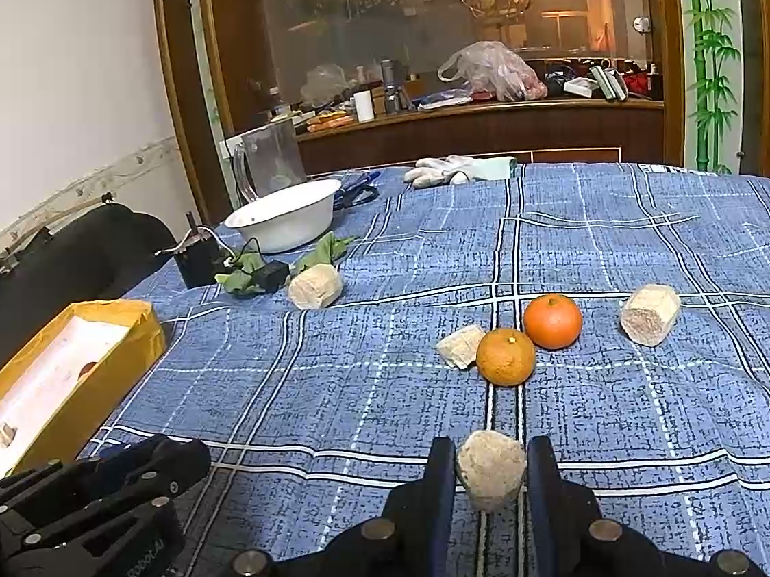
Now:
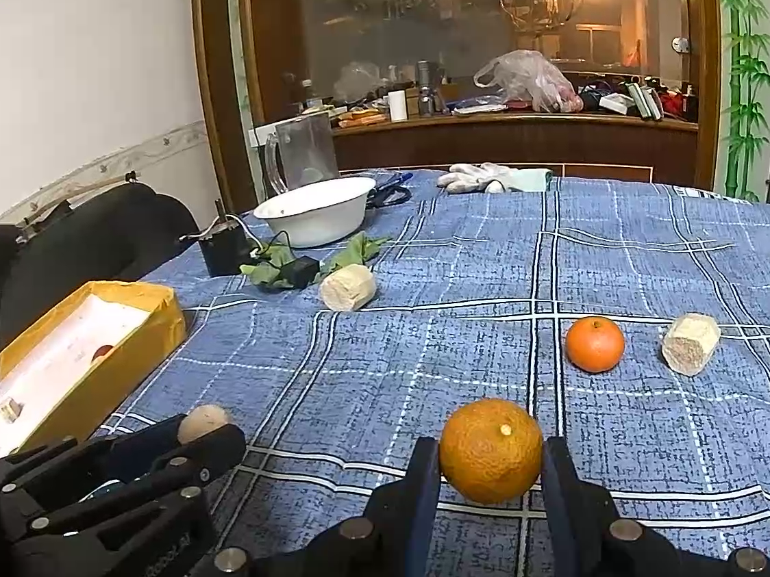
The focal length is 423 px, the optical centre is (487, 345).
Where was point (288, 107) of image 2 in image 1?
[256, 115]
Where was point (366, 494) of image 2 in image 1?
[336, 479]
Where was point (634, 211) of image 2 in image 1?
[597, 191]
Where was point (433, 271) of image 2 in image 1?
[397, 264]
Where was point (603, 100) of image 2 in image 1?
[567, 85]
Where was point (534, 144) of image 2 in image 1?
[500, 133]
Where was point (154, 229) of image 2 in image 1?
[133, 247]
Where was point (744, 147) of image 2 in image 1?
[712, 121]
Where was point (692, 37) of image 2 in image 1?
[653, 16]
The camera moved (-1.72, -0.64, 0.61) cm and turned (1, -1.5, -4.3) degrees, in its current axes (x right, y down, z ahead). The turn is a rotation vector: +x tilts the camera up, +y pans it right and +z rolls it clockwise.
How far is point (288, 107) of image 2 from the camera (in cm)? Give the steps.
Same point in image 1: (256, 115)
Lens distortion: too large to triangulate
Estimated depth ≈ 107.5 cm
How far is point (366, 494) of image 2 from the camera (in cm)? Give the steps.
Same point in image 1: (336, 479)
Lens distortion: too large to triangulate
Estimated depth ≈ 18.2 cm
